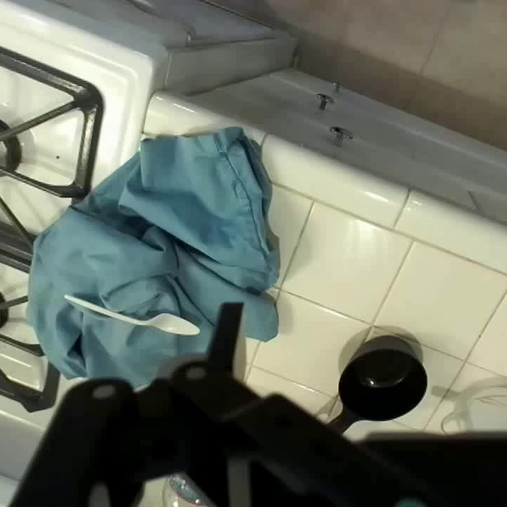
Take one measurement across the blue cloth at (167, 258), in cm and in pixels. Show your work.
Real size ≈ 28.1 cm
Opposite edges: (28, 276), (278, 245)
Size in pixels = √((278 − 28)² + (276 − 245)²) = 252 px
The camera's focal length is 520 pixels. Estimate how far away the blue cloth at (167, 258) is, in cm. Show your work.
Distance = focal length × real size ÷ size in pixels = 520 × 28.1 ÷ 252 = 58.0 cm
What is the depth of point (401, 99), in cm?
149.2
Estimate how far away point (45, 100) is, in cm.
56.4
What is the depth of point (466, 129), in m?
1.494
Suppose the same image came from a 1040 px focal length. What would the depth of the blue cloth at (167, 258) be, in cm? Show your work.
Distance = focal length × real size ÷ size in pixels = 1040 × 28.1 ÷ 252 = 116.0 cm
